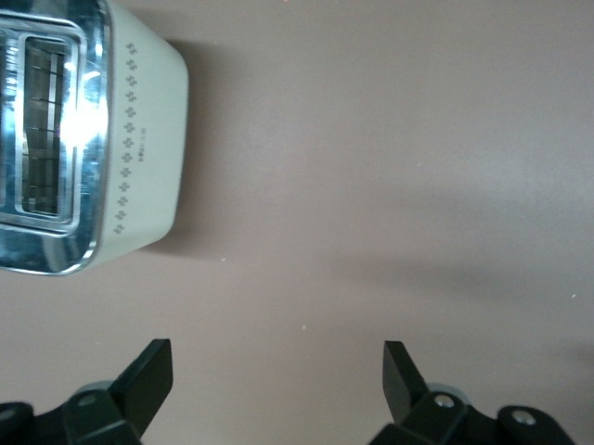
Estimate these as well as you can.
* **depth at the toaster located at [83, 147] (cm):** 28.6
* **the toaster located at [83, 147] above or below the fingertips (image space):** above
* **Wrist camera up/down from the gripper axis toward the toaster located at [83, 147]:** up
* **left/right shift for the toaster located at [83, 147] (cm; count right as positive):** -16.3
